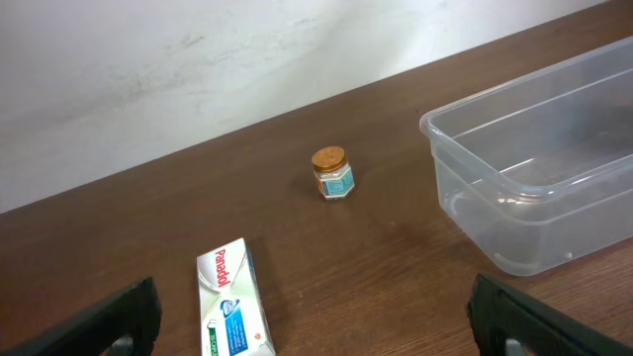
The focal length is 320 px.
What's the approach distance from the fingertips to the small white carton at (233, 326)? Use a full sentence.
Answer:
The remaining forward travel before the fingers are even with the small white carton is 101 millimeters.
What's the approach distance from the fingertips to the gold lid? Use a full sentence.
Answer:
The remaining forward travel before the fingers are even with the gold lid is 270 millimeters.
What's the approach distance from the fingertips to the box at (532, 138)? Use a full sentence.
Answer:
The remaining forward travel before the fingers are even with the box at (532, 138) is 243 millimeters.
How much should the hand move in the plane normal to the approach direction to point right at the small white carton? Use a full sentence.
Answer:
The in-plane displacement between the gripper axis and the small white carton amounts to 64 millimeters left and 140 millimeters down.
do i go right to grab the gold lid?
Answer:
yes
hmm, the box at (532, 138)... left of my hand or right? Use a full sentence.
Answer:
For alignment with the box at (532, 138), the direction of travel is right.
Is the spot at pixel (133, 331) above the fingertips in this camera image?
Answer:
No.
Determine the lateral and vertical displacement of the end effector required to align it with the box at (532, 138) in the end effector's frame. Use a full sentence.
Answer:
To line the gripper up with the box at (532, 138) in its own frame, it should move 222 millimeters right and 35 millimeters down.
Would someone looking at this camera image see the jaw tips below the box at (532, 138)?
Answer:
Yes.
